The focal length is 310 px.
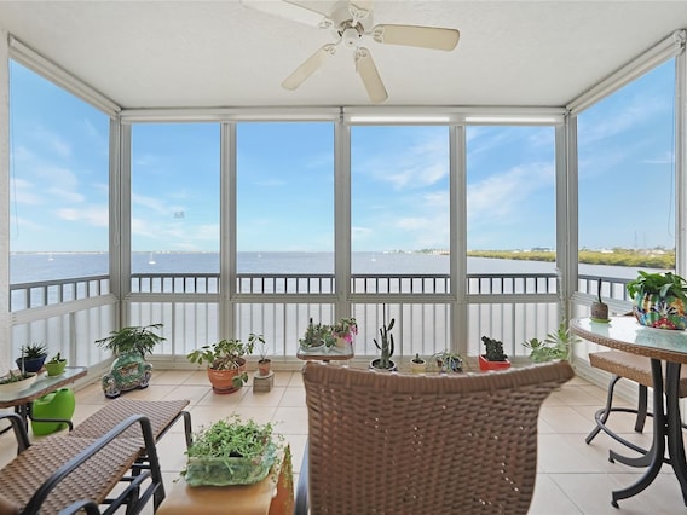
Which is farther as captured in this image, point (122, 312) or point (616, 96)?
point (122, 312)

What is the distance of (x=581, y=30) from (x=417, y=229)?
6.48 feet

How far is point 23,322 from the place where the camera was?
2.34m

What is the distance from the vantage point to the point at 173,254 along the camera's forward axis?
3365 mm

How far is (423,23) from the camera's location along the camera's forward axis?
2007mm

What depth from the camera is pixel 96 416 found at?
1.62 meters

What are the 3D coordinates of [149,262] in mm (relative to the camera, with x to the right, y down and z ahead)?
(-2124, 59, 3365)

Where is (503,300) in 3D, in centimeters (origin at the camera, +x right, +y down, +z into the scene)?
(168, 45, 318)

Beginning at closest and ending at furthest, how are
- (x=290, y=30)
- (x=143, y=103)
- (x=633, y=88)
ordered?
(x=290, y=30), (x=633, y=88), (x=143, y=103)

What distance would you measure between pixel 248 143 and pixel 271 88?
675mm

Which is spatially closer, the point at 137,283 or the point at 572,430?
the point at 572,430

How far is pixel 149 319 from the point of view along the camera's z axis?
341 cm

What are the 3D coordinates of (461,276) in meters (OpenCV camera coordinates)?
(1.22, 0.19, 3.14)

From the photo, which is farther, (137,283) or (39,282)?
(137,283)

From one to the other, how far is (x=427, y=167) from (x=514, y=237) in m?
1.21

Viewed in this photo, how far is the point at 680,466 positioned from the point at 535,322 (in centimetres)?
195

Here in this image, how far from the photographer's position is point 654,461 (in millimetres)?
1488

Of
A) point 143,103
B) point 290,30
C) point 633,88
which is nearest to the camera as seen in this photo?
point 290,30

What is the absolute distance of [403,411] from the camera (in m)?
0.68

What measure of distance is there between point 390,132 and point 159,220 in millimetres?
2717

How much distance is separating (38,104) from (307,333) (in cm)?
291

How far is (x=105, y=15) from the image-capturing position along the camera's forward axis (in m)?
1.97

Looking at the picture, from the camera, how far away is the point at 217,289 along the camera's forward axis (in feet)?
10.8
